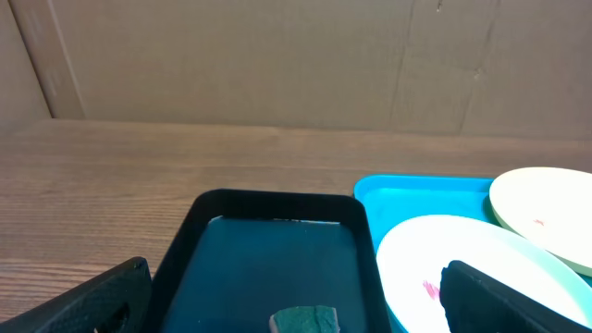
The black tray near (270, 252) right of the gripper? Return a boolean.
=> false
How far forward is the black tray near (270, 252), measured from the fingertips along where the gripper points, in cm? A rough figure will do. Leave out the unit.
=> 18
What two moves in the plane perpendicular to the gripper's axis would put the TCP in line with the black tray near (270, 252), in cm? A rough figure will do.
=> left by 3, down by 15
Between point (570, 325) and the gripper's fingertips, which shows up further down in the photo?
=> point (570, 325)
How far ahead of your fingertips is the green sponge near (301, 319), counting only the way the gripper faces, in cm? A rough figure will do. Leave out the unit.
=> 8
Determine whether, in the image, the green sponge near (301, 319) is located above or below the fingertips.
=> below
